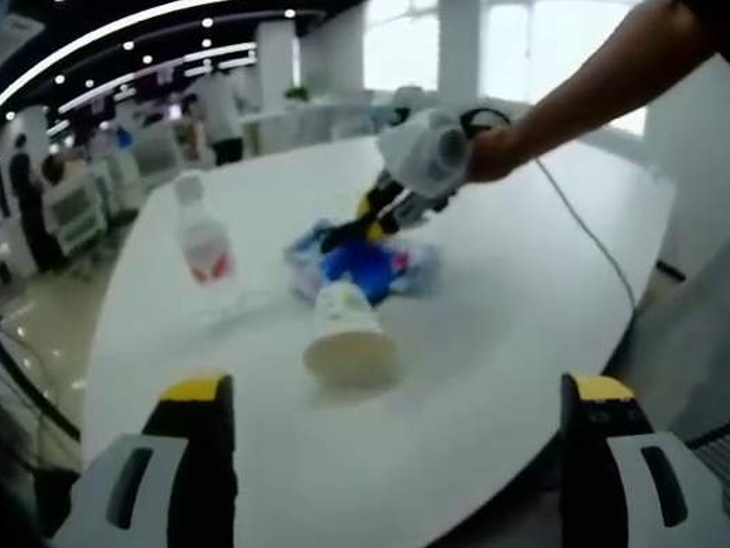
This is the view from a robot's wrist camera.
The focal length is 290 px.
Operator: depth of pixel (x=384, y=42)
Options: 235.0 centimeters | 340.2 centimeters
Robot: 340.2 centimeters
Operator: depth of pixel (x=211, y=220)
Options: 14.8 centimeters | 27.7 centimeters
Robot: 27.7 centimeters
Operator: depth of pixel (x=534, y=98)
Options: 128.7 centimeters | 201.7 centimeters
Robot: 201.7 centimeters
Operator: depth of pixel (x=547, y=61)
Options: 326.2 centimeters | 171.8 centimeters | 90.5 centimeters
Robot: 171.8 centimeters
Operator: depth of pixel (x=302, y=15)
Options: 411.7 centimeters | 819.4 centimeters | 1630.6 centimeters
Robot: 411.7 centimeters
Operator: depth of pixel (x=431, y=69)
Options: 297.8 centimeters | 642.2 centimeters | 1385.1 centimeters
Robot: 297.8 centimeters
